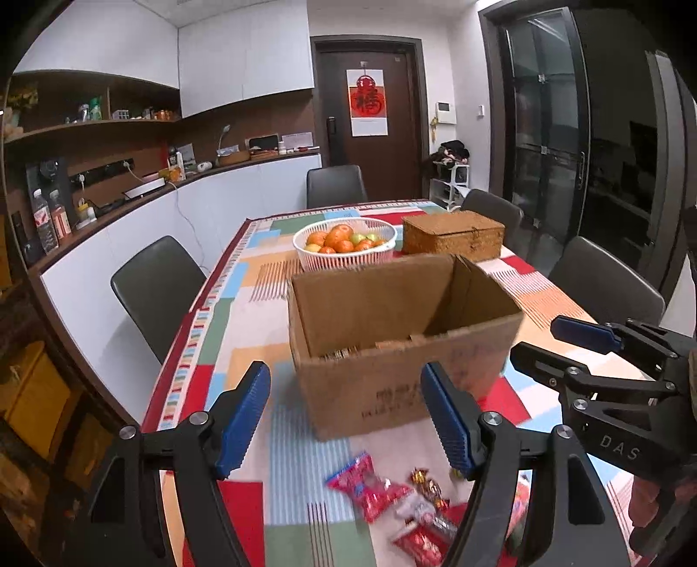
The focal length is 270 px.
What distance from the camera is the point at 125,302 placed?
22.63 inches

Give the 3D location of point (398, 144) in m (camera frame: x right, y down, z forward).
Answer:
(0.496, -1.419, 2.178)

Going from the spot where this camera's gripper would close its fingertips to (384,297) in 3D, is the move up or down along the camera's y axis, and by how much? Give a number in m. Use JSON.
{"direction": "up", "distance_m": 0.034}

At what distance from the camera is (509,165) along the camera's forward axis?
1.522 metres

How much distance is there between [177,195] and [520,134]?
2271 millimetres

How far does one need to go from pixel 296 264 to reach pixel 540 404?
0.632m

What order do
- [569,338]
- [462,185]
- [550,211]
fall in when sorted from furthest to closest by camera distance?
[462,185], [550,211], [569,338]

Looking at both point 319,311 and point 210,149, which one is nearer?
point 319,311

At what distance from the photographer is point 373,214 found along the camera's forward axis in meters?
1.028

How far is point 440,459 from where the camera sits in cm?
25.3

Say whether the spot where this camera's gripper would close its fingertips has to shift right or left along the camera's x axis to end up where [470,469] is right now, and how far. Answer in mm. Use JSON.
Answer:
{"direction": "right", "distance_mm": 36}

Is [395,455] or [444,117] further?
[444,117]

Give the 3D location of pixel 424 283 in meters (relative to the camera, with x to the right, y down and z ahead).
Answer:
(0.108, -0.018, 0.359)

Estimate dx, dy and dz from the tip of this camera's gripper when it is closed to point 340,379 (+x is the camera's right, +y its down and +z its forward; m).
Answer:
(-0.004, 0.035, 0.088)

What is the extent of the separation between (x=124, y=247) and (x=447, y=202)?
7.354 ft

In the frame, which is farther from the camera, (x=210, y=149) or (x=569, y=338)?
(x=210, y=149)

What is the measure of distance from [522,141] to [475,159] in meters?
0.519

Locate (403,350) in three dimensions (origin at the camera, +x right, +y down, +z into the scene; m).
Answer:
(0.047, 0.044, 0.212)

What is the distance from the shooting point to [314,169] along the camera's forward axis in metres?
1.638

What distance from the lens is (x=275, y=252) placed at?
2.579ft

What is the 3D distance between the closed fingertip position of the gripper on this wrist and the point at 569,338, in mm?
162

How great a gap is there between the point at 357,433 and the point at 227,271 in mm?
572

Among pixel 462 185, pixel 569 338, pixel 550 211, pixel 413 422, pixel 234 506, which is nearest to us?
pixel 569 338

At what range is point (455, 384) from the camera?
26.3 cm

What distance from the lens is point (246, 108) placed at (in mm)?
1668

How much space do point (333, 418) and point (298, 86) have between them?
1.999 metres

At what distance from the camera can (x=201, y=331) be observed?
18.69 inches
